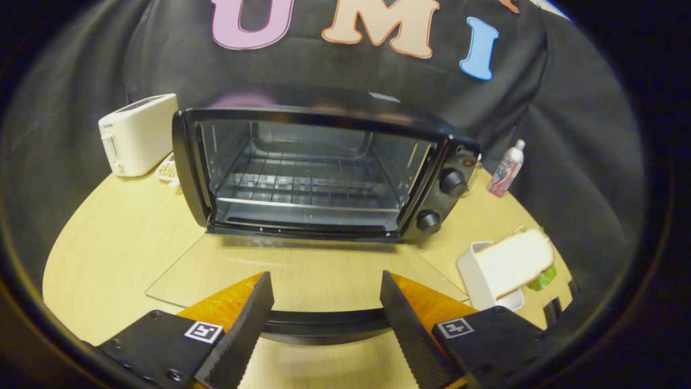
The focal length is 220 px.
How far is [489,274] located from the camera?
24.3cm

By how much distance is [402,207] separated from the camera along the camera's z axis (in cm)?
27.7

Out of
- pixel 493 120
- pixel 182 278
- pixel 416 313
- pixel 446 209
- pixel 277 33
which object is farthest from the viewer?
pixel 493 120

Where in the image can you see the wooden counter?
[108,255]

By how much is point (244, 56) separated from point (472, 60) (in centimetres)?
79.6

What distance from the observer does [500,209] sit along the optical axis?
477mm

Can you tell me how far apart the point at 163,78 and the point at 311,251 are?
775 mm

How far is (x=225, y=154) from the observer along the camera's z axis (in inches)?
9.43

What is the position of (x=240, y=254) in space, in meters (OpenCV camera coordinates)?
(-0.131, 0.087, 0.245)

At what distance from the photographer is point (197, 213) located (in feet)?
0.694

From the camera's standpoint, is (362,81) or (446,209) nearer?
(446,209)

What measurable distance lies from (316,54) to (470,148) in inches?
21.82

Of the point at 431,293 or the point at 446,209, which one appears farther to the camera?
the point at 446,209

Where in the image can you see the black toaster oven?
[323, 171]

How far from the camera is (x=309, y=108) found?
17.2 centimetres

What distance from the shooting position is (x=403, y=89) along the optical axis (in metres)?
0.640

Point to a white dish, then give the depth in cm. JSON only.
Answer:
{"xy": [472, 269], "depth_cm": 26.7}

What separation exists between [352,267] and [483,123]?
0.900 metres

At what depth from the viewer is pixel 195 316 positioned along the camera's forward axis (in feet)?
0.227

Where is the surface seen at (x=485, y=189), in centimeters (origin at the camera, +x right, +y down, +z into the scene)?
(41.2, -1.3, 55.1)
